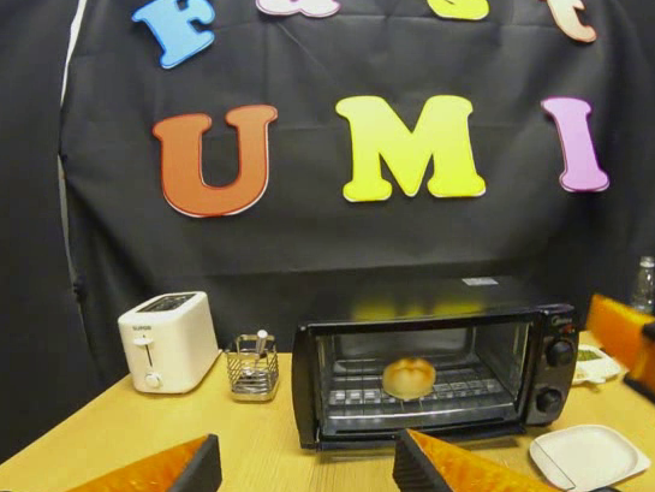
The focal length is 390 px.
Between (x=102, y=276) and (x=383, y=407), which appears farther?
(x=102, y=276)

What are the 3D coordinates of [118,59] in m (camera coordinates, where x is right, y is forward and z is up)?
(-0.549, 0.808, 0.585)

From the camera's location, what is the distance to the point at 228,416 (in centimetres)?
48.7

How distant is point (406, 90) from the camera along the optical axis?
83.0 cm

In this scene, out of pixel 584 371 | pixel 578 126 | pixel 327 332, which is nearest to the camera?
pixel 327 332

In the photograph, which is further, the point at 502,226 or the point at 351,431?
the point at 502,226

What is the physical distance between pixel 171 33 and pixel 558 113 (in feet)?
3.352

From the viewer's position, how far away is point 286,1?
83.4cm

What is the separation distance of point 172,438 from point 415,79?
942 millimetres

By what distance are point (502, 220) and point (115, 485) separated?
0.881m

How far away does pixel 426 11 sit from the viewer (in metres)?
0.820

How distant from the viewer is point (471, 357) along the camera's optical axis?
550 mm

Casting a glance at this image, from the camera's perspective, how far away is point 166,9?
81.3cm

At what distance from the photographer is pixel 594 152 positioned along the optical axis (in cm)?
78.5

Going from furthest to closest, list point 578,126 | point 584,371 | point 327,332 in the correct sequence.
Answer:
point 578,126 > point 584,371 > point 327,332

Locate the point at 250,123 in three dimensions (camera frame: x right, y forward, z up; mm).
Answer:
(-173, 830, 322)

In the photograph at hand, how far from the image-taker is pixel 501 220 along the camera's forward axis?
81.4 cm

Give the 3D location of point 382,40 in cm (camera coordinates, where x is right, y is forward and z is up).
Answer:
(14.2, 82.7, 58.5)

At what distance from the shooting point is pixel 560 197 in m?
0.798

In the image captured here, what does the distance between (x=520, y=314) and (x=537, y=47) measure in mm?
899

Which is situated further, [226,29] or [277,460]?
[226,29]

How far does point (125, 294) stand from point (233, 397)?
49.5 cm

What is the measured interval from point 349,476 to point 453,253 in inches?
23.64
